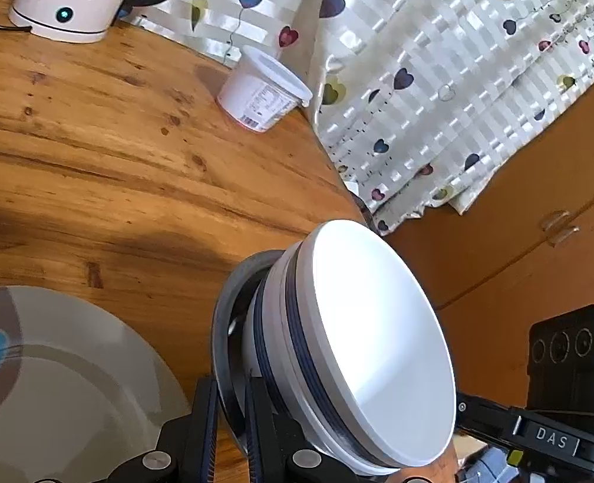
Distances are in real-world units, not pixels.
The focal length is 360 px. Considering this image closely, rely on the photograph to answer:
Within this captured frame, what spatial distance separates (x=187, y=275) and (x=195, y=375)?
75 millimetres

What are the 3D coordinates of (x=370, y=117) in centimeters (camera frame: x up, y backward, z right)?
(34.2, -94.9, 21.2)

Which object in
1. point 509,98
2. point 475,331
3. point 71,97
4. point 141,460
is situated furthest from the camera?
point 475,331

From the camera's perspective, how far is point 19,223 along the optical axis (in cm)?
17.4

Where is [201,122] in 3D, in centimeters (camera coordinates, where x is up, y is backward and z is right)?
(14.5, -40.8, -10.8)

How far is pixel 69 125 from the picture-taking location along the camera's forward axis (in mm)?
252

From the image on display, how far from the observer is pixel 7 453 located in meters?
0.090

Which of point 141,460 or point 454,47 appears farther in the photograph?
point 454,47

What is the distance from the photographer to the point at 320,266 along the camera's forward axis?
127 mm

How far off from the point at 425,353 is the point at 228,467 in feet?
0.431

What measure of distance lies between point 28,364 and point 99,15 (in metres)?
0.419

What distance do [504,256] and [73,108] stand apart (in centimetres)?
109.0

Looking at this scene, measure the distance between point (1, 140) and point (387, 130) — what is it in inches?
37.80

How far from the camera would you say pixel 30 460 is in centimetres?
9.6

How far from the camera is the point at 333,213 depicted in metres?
0.512

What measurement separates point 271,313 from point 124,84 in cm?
35.4

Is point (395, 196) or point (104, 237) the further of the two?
point (395, 196)

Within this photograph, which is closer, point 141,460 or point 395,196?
point 141,460

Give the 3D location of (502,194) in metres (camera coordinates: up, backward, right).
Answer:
(0.167, -1.000, 0.649)

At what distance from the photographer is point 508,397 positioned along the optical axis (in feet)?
2.844

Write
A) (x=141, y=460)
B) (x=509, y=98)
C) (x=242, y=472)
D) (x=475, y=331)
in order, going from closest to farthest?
(x=141, y=460)
(x=242, y=472)
(x=509, y=98)
(x=475, y=331)

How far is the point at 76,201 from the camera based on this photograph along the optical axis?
0.215m

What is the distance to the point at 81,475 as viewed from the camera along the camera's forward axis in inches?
4.29
